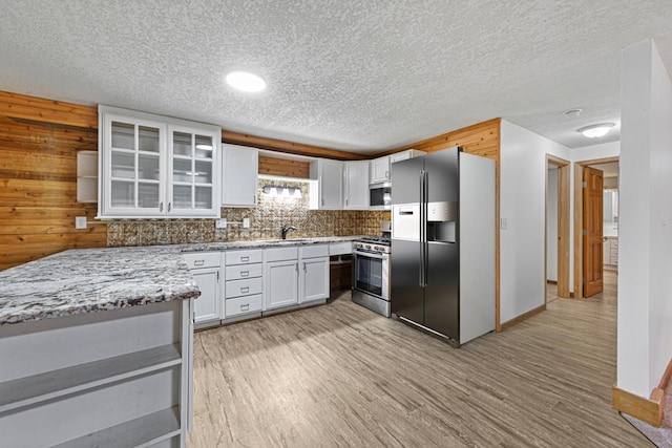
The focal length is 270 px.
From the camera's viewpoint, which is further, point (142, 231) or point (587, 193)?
point (587, 193)

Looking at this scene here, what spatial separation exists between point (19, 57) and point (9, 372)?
218 cm

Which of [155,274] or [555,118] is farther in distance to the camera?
[555,118]

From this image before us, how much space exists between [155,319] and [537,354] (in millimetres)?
3102

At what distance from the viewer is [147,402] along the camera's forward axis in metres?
1.24

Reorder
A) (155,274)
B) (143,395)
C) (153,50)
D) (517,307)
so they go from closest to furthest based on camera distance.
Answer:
(143,395)
(155,274)
(153,50)
(517,307)

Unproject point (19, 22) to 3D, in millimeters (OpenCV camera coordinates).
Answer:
(-1809, -1152, 1568)

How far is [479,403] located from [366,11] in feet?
8.31

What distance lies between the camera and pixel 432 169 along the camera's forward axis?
2.91m

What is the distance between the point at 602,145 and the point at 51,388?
6.04 meters

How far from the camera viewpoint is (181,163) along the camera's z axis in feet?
10.2

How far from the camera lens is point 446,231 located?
2832 mm

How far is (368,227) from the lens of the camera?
504cm

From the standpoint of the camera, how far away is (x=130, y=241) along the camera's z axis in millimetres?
3092

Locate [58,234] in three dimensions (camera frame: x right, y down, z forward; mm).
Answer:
(-2809, 106, 2775)

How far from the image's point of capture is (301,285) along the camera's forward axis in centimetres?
372

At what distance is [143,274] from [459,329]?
8.71ft

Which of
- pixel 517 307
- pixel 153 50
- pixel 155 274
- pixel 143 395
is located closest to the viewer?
pixel 143 395

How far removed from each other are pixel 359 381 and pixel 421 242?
1.54 meters

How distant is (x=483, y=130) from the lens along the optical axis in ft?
10.4

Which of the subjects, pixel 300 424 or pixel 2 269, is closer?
pixel 300 424

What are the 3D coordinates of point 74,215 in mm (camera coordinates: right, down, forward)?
(-2719, -87, 2848)

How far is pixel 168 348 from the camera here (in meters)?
1.29
